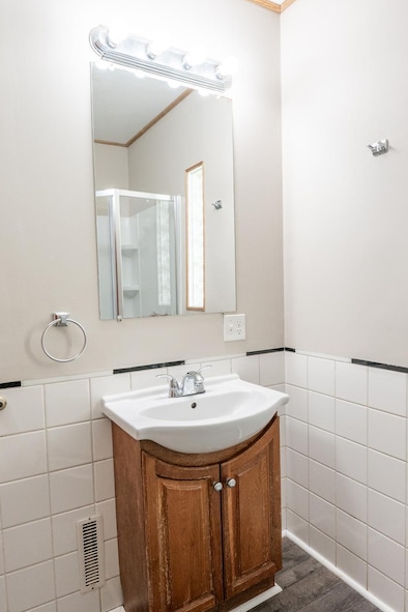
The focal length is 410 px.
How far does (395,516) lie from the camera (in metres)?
1.55

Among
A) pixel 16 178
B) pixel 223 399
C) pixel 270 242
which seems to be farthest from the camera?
pixel 270 242

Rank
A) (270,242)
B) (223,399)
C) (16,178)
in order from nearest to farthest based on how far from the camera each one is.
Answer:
(16,178) < (223,399) < (270,242)

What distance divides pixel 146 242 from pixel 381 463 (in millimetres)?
1240

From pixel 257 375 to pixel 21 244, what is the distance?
1.17m

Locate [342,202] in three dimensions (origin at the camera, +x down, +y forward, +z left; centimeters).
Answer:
(-42, 171, -55)

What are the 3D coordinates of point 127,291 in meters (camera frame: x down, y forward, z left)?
(-0.05, 1.58, 0.30)

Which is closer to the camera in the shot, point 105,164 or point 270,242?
point 105,164

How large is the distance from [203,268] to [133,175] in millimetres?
475

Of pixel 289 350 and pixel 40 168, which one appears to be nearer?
pixel 40 168

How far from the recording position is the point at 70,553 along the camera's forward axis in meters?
1.48

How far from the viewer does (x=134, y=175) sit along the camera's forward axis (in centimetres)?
157

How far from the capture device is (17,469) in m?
1.38

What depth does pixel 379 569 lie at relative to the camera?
5.29 ft

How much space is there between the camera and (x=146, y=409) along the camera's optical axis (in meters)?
1.45

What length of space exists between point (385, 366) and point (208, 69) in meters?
1.38

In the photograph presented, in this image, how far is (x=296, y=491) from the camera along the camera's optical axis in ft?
6.64

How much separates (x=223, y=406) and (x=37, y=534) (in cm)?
81

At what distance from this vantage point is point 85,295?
1492mm

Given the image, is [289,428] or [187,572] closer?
[187,572]

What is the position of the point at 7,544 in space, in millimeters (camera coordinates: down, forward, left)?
(815, 1359, 673)

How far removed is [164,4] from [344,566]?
242cm

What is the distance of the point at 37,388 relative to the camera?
1.41m
